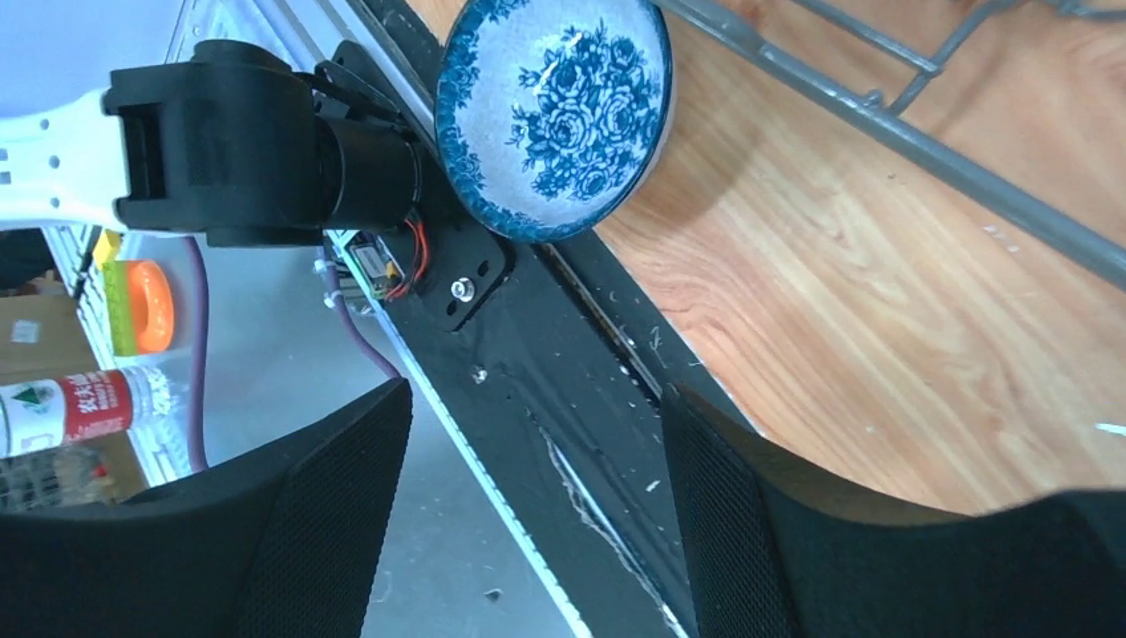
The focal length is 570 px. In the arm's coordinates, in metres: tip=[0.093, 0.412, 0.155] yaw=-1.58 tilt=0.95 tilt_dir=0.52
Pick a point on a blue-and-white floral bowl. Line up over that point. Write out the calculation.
Blue-and-white floral bowl: pixel (553, 100)
Going straight down, the gripper lands at: (718, 336)
Offset right in the picture ≈ -0.080 m
Offset up in the picture ≈ 0.113 m
Picture right, in the arm's axes = (cos(yaw), sin(yaw)) = (cos(-1.58), sin(-1.58)) = (-0.009, -1.000)
Picture up, in the arm's axes = (-sin(yaw), cos(yaw)) = (1.000, -0.009)
Move = offset right × picture right + offset up × picture up = -0.080 × (-0.009, -1.000) + 0.113 × (1.000, -0.009) = (0.114, 0.079) m
Target = tip + move = (0.093, 0.412) + (0.114, 0.079) = (0.207, 0.491) m
Length of the move = √(0.114² + 0.079²) = 0.139 m
Lined up to begin with (within 0.02 m)? 0.139 ≥ 0.02, so no
